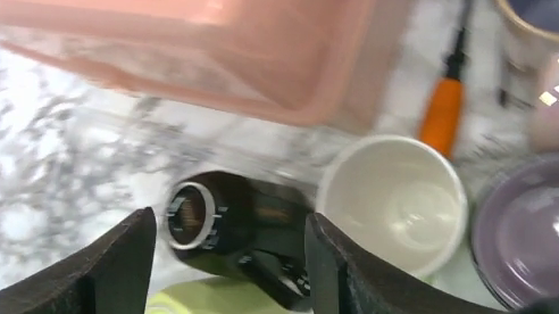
Would you agree or disagree that, from the camera's view, the screwdriver at [443, 110] is not on the gripper's right?
Answer:
disagree
If I want to set a napkin beside the screwdriver at [443, 110] on the side away from the black mug at [236, 224], which side of the screwdriver at [443, 110] is that in the image, right or left?
Answer:
right
